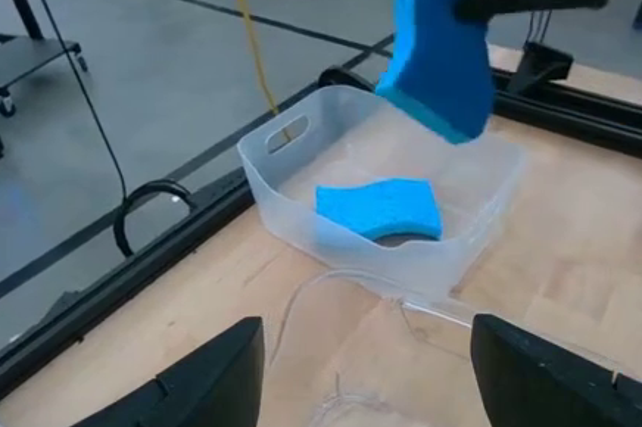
If the image were cropped to keep only x < width / 2, would the wavy blue sponge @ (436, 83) be cut out?
=> yes
Would the wavy blue sponge be in the half of this photo touching the neighbouring image if the neighbour went on the left?
=> no
